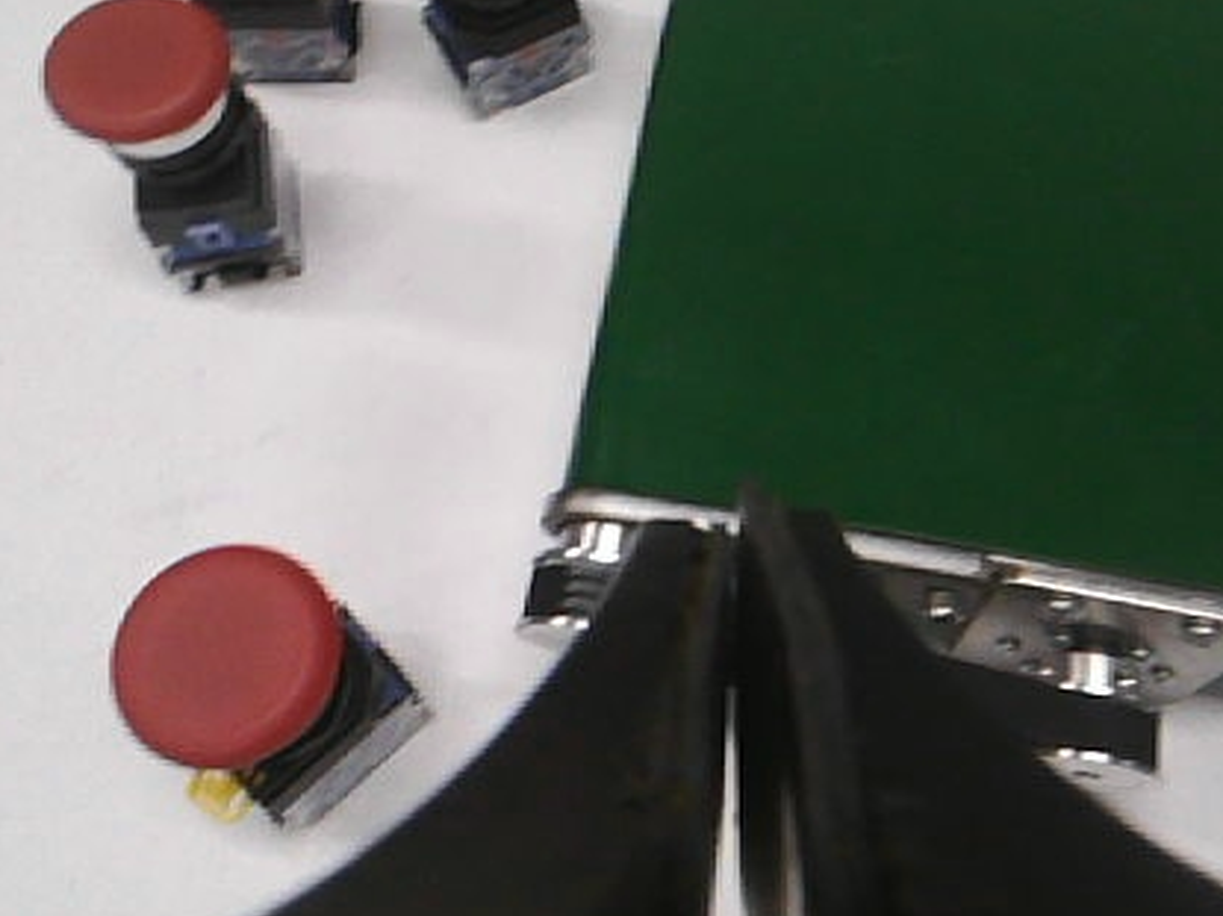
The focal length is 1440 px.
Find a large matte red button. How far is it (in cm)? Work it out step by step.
Location: (231, 643)
Opposite edges: (160, 574), (292, 740)
Apparent size = √((292 − 160)² + (740 − 574)²) = 212 px
Physical size ≈ 3.7 cm
Distance from the camera = focal length × physical size / apparent size = 1440 × 3.7 / 212 = 25.1 cm
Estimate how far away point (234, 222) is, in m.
0.33
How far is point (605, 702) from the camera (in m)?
0.09
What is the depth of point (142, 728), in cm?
24.0
